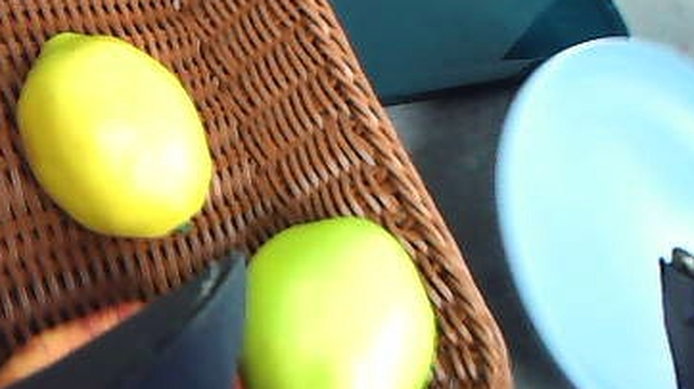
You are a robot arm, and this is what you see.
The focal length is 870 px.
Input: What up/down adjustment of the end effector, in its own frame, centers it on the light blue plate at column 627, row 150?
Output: 0.124 m down
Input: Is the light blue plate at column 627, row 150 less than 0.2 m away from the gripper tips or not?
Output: No
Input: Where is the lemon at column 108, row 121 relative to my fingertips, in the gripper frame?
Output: 0.116 m left, 0.035 m down, 0.155 m forward
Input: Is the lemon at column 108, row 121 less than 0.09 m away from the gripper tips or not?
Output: No
